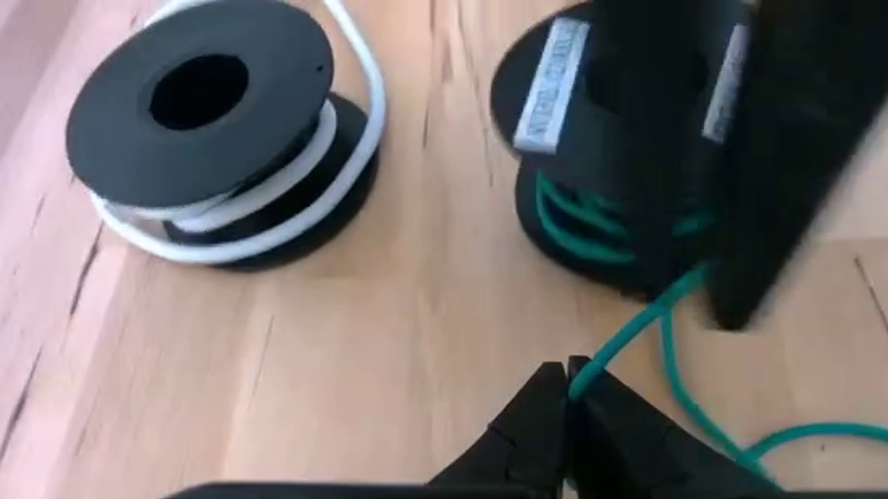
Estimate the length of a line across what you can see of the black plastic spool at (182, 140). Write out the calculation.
Actual size ≈ 6.3 cm
Opposite edges: (90, 188), (333, 64)
Size in pixels = √((333 - 90)² + (188 - 64)²) = 273 px
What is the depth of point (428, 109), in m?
0.164
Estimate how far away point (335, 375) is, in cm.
12.9
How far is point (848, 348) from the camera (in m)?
0.120
